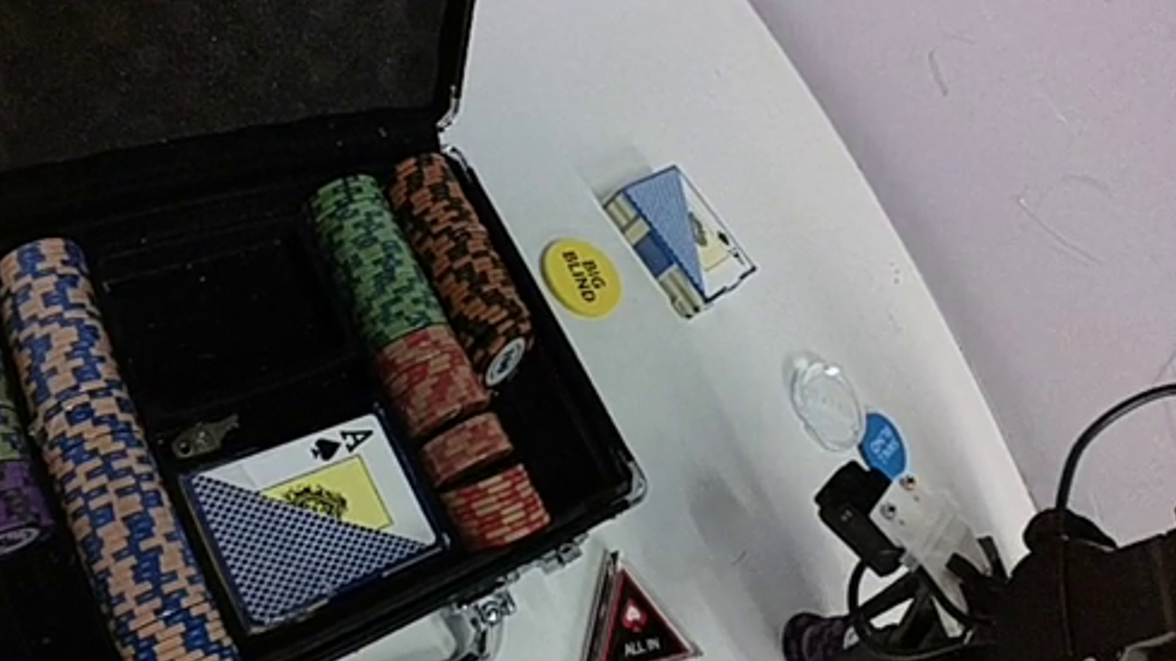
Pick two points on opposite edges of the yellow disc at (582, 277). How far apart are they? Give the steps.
Actual span: about 5.1 cm
Edges: (550, 245), (613, 308)
Apparent span = sqrt((613 - 550)^2 + (308 - 245)^2) = 89 px
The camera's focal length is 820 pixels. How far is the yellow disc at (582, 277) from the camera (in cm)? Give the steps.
Distance = focal length * actual span / apparent span = 820 * 5.1 / 89 = 47.0 cm
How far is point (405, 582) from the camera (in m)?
0.312
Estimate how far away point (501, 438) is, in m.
0.341
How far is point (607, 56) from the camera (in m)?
0.589
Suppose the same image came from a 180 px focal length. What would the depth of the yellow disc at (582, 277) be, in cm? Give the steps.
Distance = focal length * actual span / apparent span = 180 * 5.1 / 89 = 10.3 cm
